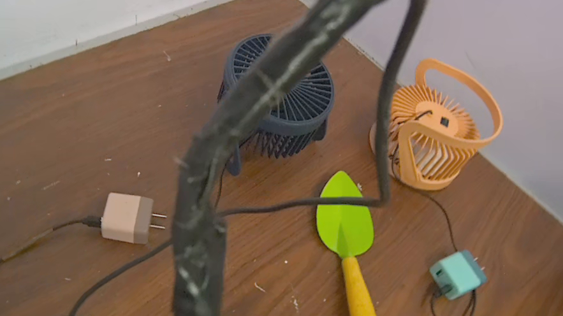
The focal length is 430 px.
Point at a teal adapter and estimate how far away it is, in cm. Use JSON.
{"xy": [458, 276], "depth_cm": 47.4}
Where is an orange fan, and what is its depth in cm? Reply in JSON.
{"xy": [437, 141], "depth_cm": 51.7}
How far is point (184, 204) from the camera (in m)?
0.072
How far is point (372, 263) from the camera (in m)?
0.491
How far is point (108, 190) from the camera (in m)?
0.463
